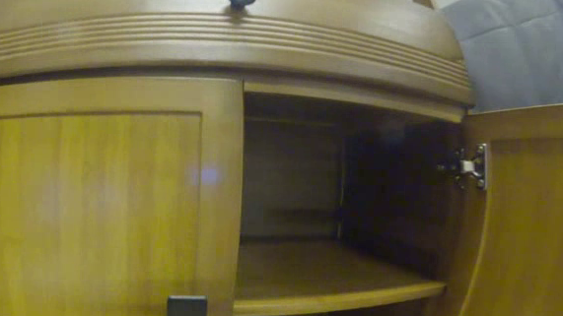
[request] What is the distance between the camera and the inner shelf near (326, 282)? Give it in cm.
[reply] about 36.9cm
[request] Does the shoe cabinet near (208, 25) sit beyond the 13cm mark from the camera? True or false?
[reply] true
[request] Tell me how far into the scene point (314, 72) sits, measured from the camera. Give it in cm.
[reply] about 29.0cm
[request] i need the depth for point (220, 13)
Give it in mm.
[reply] about 267mm
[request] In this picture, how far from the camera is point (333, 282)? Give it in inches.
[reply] about 14.6in
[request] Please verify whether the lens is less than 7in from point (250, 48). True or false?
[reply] false
